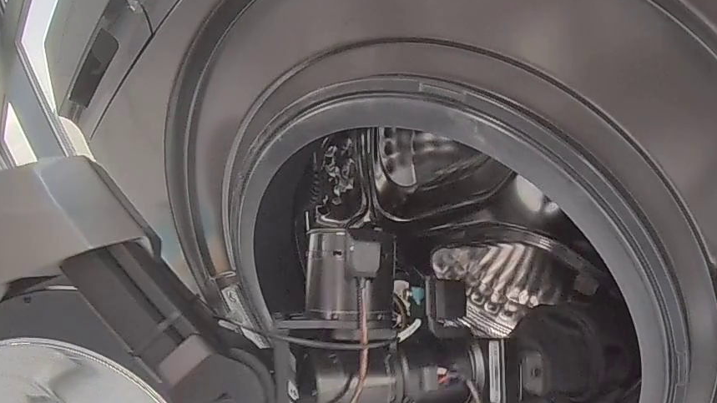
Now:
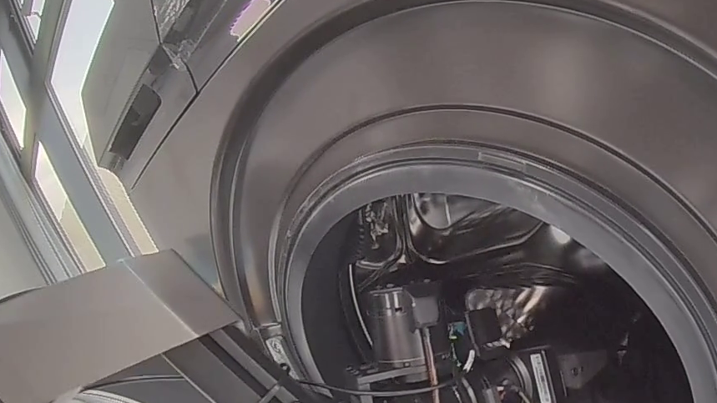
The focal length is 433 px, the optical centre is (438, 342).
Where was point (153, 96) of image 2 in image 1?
[110, 40]
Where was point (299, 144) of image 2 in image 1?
[250, 83]
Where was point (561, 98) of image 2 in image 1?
[506, 28]
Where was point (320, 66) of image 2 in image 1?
[271, 2]
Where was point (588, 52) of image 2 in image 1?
out of view
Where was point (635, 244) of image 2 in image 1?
[579, 177]
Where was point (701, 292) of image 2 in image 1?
[646, 229]
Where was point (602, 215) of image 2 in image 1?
[543, 147]
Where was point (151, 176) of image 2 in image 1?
[109, 123]
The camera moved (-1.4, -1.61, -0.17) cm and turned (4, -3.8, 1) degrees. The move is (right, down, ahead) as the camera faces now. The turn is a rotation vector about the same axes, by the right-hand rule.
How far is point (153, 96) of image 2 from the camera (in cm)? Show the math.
Match in image 1: (110, 40)
Lens distortion: too large to triangulate
Estimated depth ≈ 24.6 cm
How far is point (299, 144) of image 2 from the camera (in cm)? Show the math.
Match in image 1: (250, 83)
Lens distortion: too large to triangulate
Estimated depth ≈ 22.7 cm
